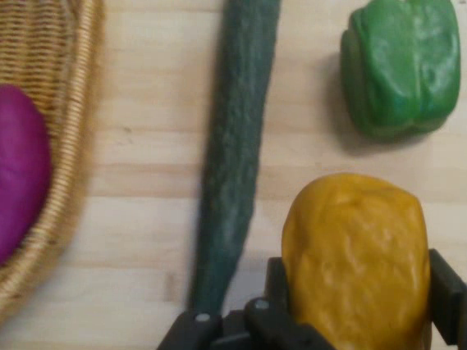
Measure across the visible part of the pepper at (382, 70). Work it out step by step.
Actual size: about 7.3 cm
Opposite edges: (340, 70), (460, 70)
Apparent size = 460 - 340 = 120 px
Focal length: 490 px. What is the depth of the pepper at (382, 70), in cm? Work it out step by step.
Depth = focal length * actual size / apparent size = 490 * 7.3 / 120 = 29.8 cm
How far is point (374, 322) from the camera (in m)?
0.152
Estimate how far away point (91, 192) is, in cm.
35.4
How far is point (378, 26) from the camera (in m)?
0.296
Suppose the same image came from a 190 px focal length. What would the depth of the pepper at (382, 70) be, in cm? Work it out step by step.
Depth = focal length * actual size / apparent size = 190 * 7.3 / 120 = 11.6 cm
